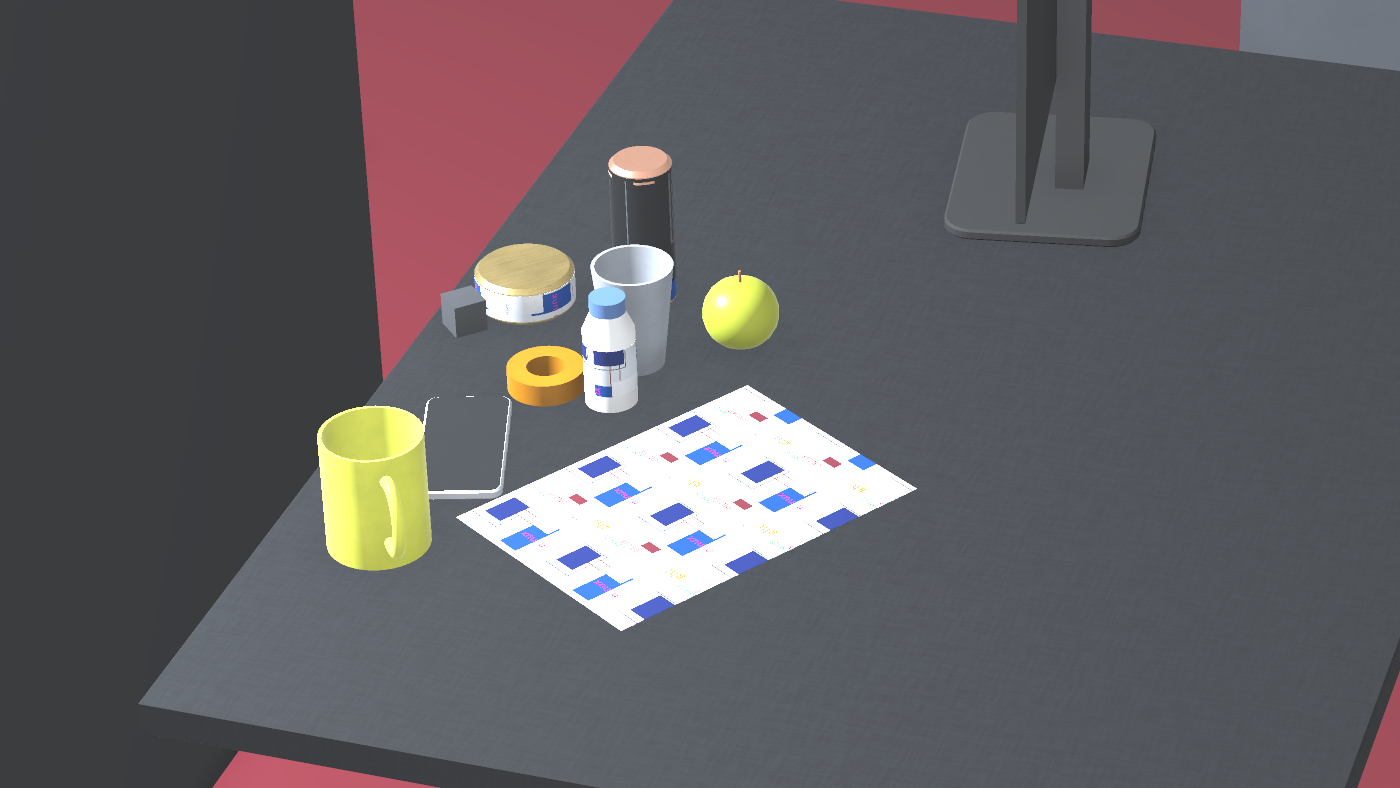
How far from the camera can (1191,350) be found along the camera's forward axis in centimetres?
372.8

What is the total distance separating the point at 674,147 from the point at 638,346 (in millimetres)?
399

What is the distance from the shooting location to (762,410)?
3.67m

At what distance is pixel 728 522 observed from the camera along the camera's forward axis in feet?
11.57

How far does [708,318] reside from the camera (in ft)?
12.23

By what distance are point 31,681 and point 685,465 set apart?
0.74 m

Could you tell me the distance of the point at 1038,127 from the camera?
12.353ft

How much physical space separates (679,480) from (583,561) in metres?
0.13

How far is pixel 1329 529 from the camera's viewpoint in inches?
137.55

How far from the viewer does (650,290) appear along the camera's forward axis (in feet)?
12.04

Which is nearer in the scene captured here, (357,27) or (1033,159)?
(1033,159)

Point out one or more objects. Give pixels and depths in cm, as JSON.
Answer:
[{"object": "cube", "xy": [464, 311], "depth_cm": 377.2}]

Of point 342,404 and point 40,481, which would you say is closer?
point 40,481

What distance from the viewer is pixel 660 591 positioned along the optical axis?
344.9 centimetres

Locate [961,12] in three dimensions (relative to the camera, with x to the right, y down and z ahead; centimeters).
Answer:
(33.8, -49.2, 582.8)

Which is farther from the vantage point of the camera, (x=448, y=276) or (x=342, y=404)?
(x=448, y=276)

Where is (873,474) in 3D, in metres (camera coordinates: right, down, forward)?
(0.138, 0.064, 3.581)

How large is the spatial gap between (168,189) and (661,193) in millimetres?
595
